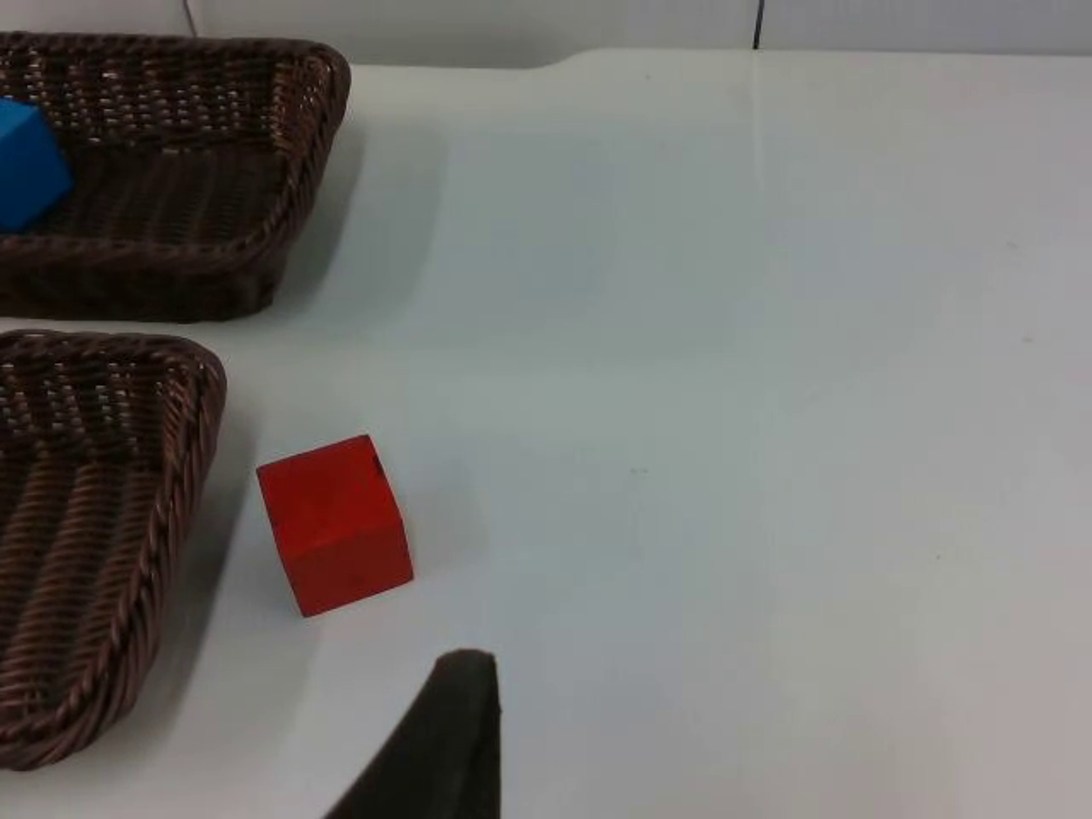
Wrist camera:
Where along the depth axis is the red cube near (336, 524), counting from the camera (inches)? Digits only.
16.1
How much is the width of the red cube near (336, 524) (inches)? Digits only.
1.9
